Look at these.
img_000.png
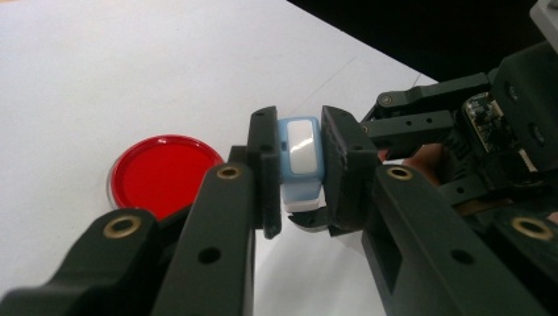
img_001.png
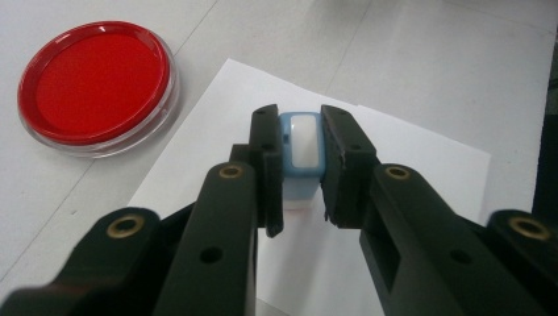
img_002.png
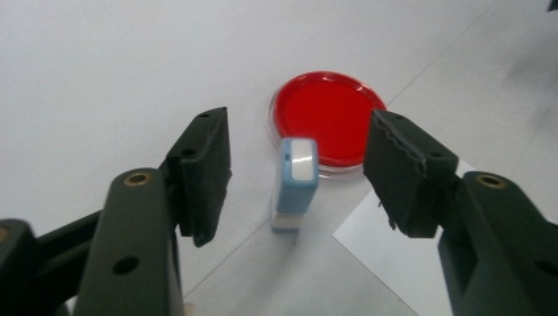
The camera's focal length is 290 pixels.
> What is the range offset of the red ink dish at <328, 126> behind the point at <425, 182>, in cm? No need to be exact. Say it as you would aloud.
eleven centimetres
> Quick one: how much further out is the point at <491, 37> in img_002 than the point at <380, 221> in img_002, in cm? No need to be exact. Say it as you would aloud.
eleven centimetres
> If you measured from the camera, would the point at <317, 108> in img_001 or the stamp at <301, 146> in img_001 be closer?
the stamp at <301, 146> in img_001
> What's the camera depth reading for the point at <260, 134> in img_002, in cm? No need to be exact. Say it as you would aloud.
nineteen centimetres
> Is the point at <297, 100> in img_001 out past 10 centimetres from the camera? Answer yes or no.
yes
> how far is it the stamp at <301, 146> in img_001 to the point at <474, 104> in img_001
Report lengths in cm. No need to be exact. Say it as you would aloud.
eleven centimetres
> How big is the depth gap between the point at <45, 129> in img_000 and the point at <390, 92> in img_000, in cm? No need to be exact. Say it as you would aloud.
five centimetres
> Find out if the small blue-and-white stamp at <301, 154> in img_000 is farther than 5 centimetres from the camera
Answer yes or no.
yes
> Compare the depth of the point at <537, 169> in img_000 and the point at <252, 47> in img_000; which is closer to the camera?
the point at <537, 169> in img_000
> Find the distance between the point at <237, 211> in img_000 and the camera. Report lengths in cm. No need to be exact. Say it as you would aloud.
six centimetres
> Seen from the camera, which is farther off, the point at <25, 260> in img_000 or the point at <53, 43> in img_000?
the point at <53, 43> in img_000
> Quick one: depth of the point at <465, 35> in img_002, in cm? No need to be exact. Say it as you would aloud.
twenty-seven centimetres
